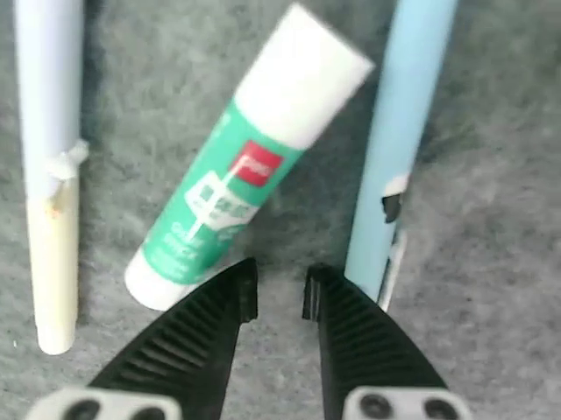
> how far away is the white-and-cream pen at (48, 175) from the camera in this shot
A rough figure will do.
Around 10cm.
> Along the viewing direction, how far away is the light blue pen at (399, 149)? A rough figure will do.
Around 9cm.
> the depth at the green-and-white glue stick at (250, 157)? A rough figure will do.
Around 8cm.
> Which one is closer to the lens, the spot at pixel (543, 17) or the spot at pixel (107, 178), in this image?
The spot at pixel (543, 17).
